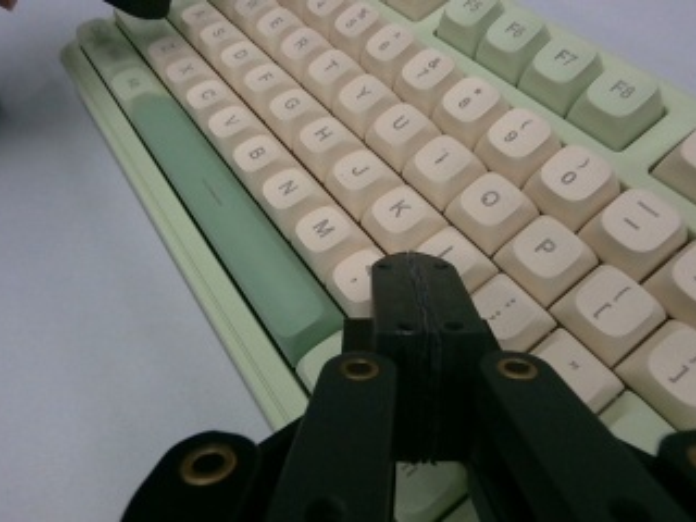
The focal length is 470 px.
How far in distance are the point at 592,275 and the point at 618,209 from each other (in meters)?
0.017

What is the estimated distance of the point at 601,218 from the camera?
0.357 ft

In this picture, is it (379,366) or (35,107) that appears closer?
(379,366)

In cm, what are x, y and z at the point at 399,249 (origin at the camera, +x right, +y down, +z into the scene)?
(1.3, -0.3, 12.2)

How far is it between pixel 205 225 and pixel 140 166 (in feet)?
0.142

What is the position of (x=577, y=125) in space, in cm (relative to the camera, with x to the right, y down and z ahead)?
(6.4, -3.8, 12.9)

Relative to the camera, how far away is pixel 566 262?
0.108 meters

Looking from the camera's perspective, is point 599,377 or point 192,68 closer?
point 599,377

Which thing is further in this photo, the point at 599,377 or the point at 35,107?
the point at 35,107

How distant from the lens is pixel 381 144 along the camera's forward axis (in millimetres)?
140

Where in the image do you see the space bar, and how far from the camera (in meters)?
(222, 205), 0.141 meters

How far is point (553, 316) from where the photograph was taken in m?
0.107

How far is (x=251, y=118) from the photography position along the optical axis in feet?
0.517

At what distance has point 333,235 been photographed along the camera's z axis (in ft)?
0.415

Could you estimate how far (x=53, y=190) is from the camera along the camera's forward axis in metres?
0.202

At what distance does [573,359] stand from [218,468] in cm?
7.6

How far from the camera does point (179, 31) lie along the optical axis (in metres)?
0.198

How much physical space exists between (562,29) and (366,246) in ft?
0.289
